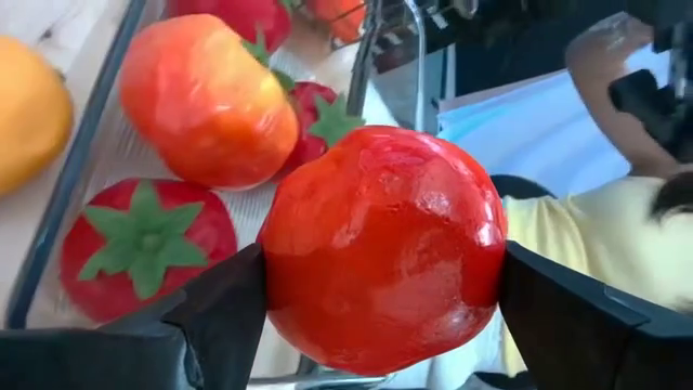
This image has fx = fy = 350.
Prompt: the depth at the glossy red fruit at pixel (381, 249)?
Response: 84 mm.

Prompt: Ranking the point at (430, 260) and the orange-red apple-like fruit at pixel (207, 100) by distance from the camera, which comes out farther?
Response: The orange-red apple-like fruit at pixel (207, 100).

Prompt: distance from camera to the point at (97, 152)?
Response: 176 mm.

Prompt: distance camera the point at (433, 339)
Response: 90 mm.

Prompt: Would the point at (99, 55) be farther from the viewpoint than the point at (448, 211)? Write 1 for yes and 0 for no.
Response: 1

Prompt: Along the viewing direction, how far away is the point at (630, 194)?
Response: 520 mm.

